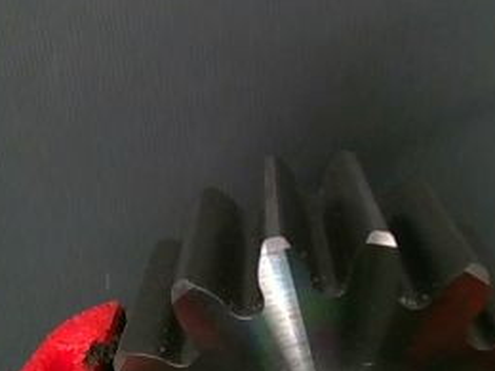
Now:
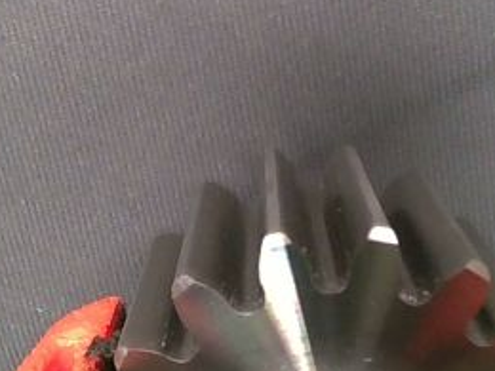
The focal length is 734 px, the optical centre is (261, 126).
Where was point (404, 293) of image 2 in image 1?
on the gripper
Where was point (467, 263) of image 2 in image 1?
on the gripper
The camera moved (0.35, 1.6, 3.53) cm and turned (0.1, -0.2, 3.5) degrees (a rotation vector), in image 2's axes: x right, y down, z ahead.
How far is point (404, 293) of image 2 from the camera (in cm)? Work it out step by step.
Match in image 1: it moves with the camera, so can't triangulate
Estimated depth ~ 7.2 cm
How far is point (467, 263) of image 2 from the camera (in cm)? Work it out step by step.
Match in image 1: it moves with the camera, so can't triangulate
Estimated depth ~ 7.0 cm
